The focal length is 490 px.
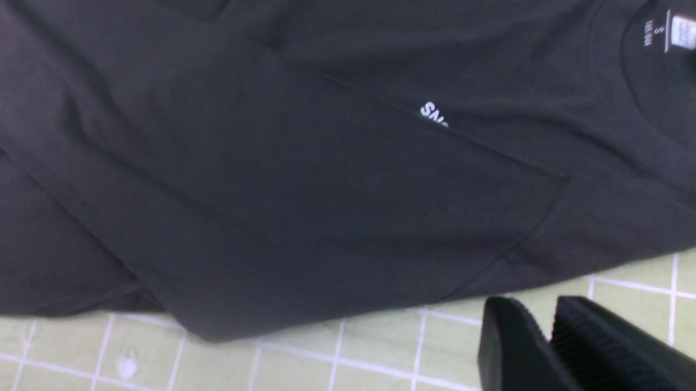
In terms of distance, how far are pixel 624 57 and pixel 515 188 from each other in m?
0.120

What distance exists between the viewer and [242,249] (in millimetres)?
321

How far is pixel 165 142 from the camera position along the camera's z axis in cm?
34.0

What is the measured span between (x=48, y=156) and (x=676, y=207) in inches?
16.33

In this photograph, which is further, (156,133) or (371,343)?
(156,133)

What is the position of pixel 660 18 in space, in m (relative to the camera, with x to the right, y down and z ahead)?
(0.209, -0.129, 0.341)

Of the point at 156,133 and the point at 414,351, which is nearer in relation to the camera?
the point at 414,351

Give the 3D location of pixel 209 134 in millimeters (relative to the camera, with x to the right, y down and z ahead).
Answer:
(-102, -48, 340)

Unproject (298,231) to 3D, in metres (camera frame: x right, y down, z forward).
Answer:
(-0.039, 0.017, 0.322)

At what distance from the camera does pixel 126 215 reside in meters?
0.328

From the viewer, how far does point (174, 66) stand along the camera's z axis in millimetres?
353

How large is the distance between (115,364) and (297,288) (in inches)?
4.84

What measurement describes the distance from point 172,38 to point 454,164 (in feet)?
0.729

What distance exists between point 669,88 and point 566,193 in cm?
10.2

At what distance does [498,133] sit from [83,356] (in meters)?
0.304

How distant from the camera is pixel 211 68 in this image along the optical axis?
352 millimetres

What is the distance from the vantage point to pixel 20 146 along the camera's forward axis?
342mm

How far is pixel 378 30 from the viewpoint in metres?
0.352

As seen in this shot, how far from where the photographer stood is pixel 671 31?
0.338 metres

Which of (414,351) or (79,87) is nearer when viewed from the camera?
(414,351)

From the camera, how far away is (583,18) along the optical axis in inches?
13.55
